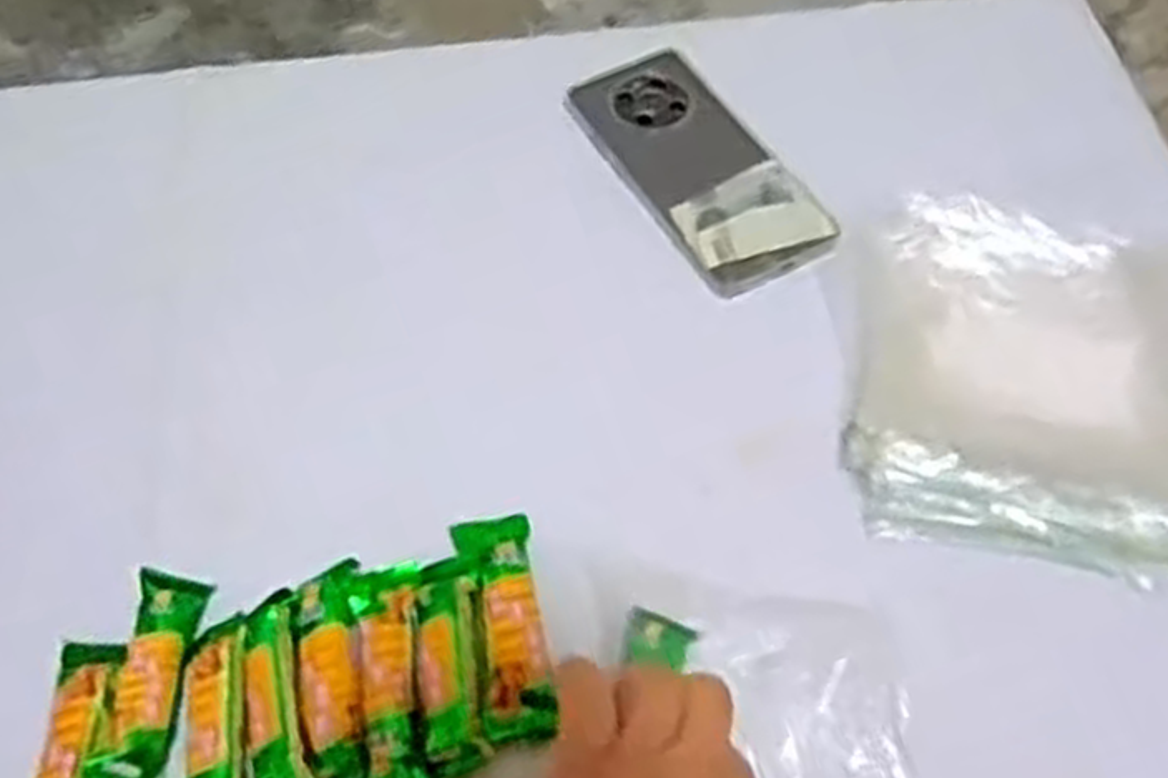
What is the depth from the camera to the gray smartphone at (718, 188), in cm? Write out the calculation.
Opposite edges: (619, 66), (788, 272)
Physical size across the line of sight ≈ 14.1 cm
Size in pixels = √((788 − 619)² + (272 − 66)²) = 266 px
Focal length ≈ 1280 px
Depth = focal length × physical size ÷ size in pixels = 1280 × 14.1 ÷ 266 = 67.8 cm
